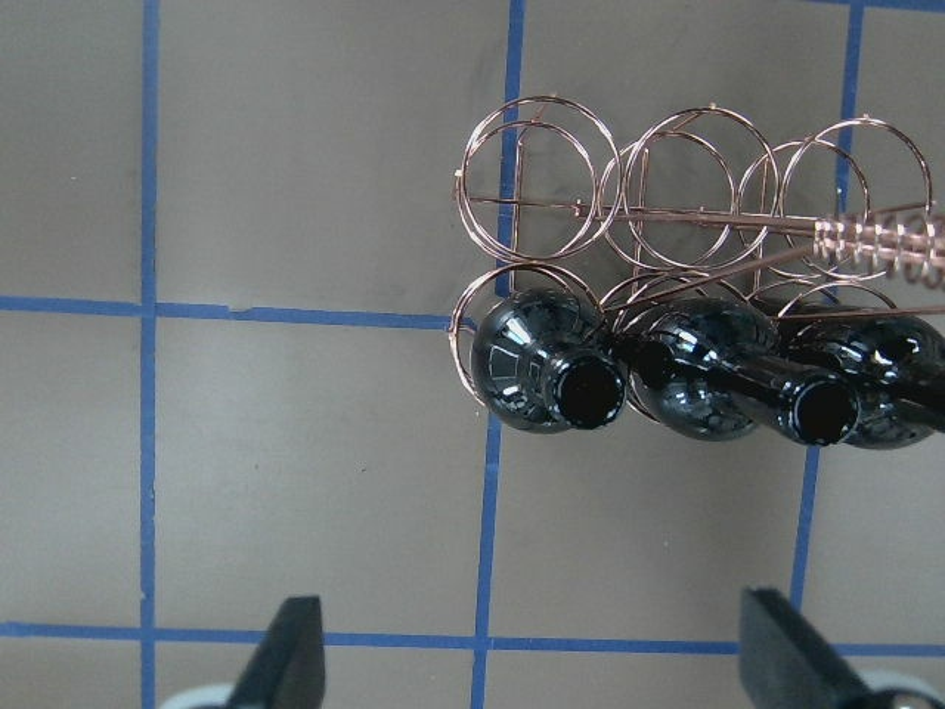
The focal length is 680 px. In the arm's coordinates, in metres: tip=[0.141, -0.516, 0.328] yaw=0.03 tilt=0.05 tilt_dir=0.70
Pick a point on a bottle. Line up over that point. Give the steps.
Bottle: pixel (547, 372)
Where the gripper would land: (476, 407)
Error right in the image ≈ 0.017 m
Error up in the image ≈ 0.046 m
Image right, in the arm's axes = (cos(yaw), sin(yaw)) = (cos(0.03), sin(0.03)) = (1.000, 0.030)
Image up, in the arm's axes = (-sin(yaw), cos(yaw)) = (-0.030, 1.000)
Move = error right * image right + error up * image up = 0.017 * (1.000, 0.030) + 0.046 * (-0.030, 1.000) = (0.016, 0.047) m
New position = tip + move = (0.141, -0.516) + (0.016, 0.047) = (0.157, -0.469) m
Distance to move = sqrt(0.016^2 + 0.047^2) = 0.050 m
Already lined up (within 0.02 m)? 0.050 >= 0.02, so no
